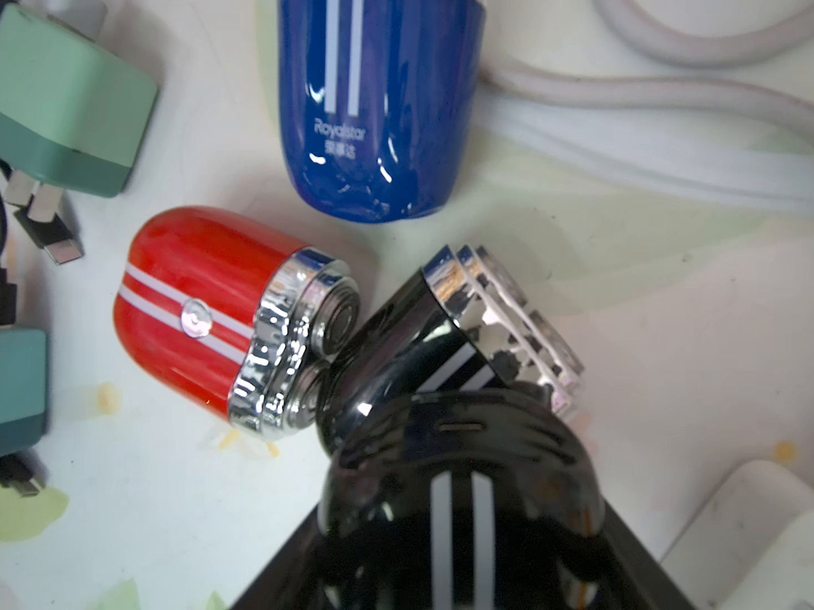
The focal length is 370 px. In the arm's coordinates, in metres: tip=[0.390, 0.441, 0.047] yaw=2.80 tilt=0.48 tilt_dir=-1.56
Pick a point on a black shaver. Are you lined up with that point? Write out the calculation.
Black shaver: pixel (417, 347)
Going straight down, the gripper lands at: (480, 449)
Gap right in the picture: about -0.012 m
Gap up in the picture: about 0.038 m
Picture right, in the arm's axes = (cos(yaw), sin(yaw)) = (cos(2.80), sin(2.80)) = (-0.942, 0.335)
Picture up, in the arm's axes = (-sin(yaw), cos(yaw)) = (-0.335, -0.942)
Move = gap right * picture right + gap up * picture up = -0.012 * (-0.942, 0.335) + 0.038 * (-0.335, -0.942) = (-0.001, -0.040) m
New position = tip + move = (0.390, 0.441) + (-0.001, -0.040) = (0.389, 0.401) m
Length of the move = sqrt((-0.001)^2 + (-0.040)^2) = 0.040 m
Lined up (within 0.02 m)? 0.040 >= 0.02, so no
